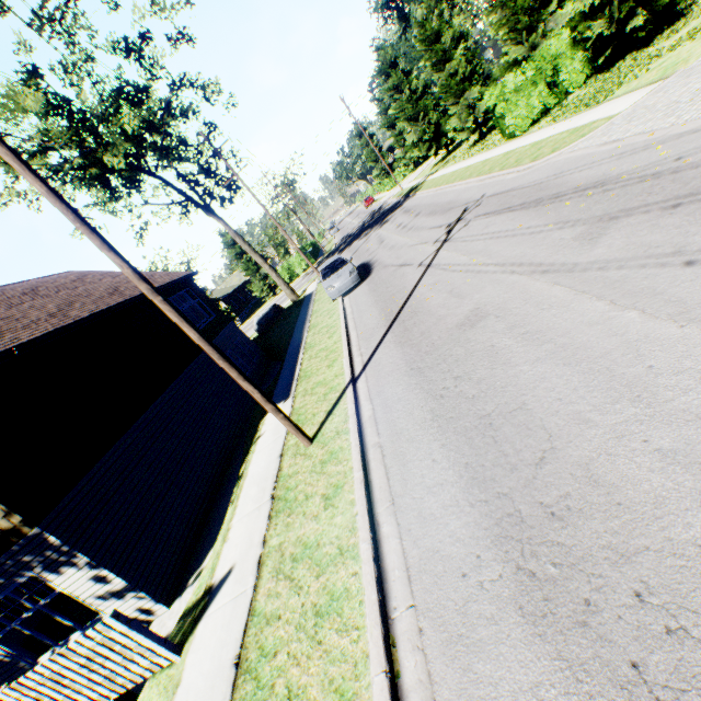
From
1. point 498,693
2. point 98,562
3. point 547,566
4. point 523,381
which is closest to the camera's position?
point 498,693

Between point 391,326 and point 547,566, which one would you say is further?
point 391,326

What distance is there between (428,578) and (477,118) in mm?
32367

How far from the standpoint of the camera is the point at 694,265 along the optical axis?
443cm

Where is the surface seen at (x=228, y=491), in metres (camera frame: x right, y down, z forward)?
(-3.95, 4.55, 11.34)

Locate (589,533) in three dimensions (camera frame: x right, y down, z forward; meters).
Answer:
(2.05, 1.57, 3.01)

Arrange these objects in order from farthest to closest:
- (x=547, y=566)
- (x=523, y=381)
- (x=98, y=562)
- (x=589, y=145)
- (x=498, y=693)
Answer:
(x=589, y=145)
(x=98, y=562)
(x=523, y=381)
(x=547, y=566)
(x=498, y=693)

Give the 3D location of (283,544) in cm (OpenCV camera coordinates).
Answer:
(-106, 305, 549)

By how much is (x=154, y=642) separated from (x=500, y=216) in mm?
12699

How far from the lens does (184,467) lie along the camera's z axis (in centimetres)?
1134

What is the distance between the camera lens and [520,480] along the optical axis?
380 centimetres

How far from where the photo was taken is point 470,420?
16.5 feet

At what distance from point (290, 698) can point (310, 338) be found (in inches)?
477

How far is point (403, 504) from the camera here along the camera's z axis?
4.66 metres

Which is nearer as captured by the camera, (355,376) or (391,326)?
(355,376)

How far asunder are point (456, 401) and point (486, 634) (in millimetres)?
3083

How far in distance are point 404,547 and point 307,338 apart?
38.8ft

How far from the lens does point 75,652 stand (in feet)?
16.4

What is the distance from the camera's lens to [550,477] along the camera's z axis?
3.61 meters

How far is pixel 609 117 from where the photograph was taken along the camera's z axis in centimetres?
1095

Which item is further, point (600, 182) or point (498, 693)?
point (600, 182)

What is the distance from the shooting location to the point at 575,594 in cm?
277

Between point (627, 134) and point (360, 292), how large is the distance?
9952mm
